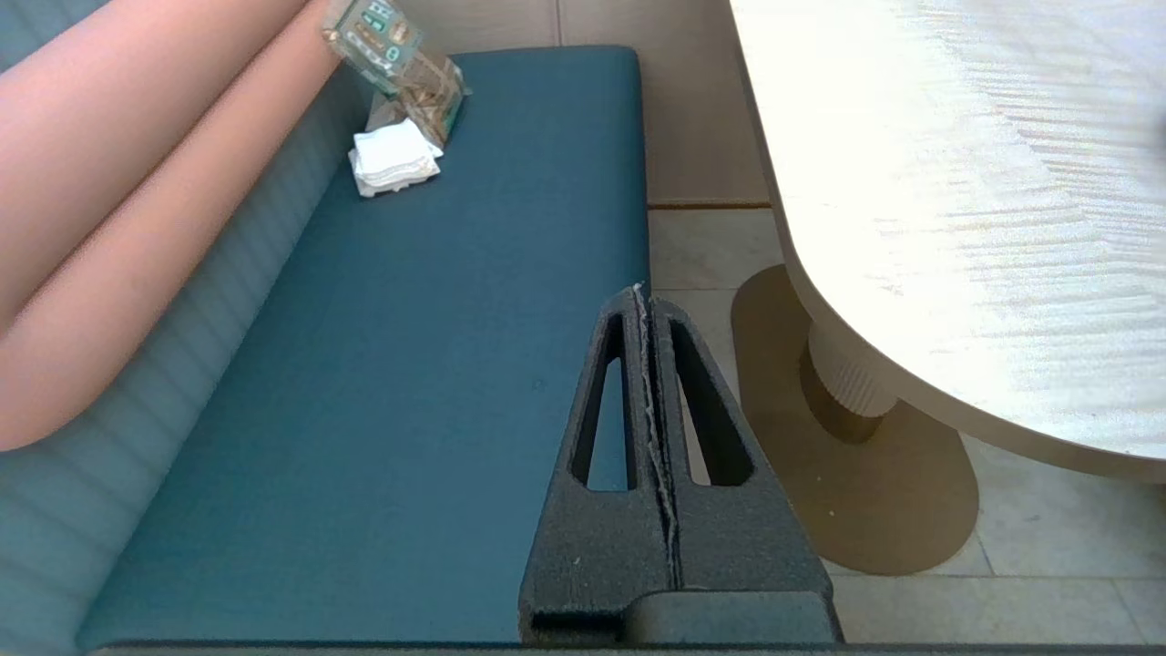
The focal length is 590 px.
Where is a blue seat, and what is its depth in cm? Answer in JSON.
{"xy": [338, 525], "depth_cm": 61.2}
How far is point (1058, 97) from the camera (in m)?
0.480
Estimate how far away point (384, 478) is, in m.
0.646
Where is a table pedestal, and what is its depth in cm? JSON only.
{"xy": [868, 461], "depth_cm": 109.7}
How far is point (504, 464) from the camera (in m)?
0.647
